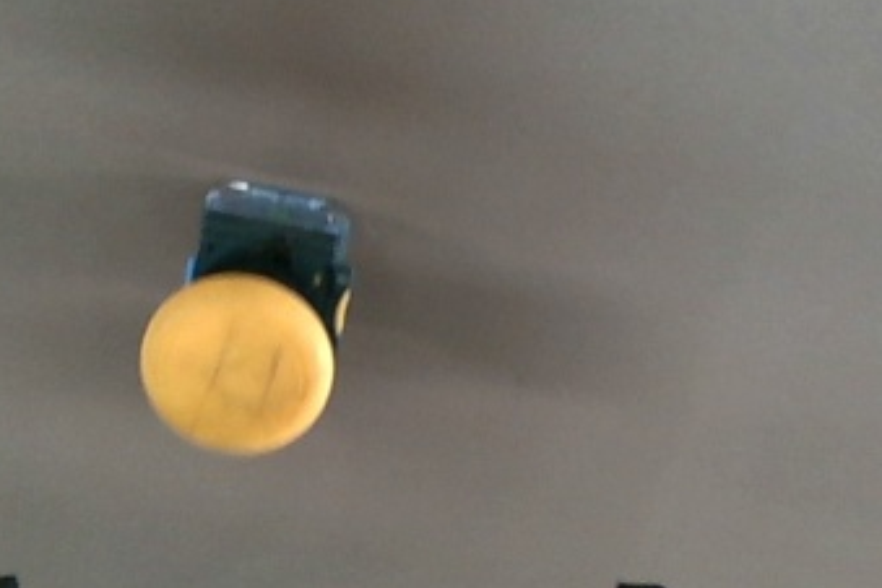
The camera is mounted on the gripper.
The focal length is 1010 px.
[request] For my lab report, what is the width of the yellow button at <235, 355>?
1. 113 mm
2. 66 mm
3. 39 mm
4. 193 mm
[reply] 3
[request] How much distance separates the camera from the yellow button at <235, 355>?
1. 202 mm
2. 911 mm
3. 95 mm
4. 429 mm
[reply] 1
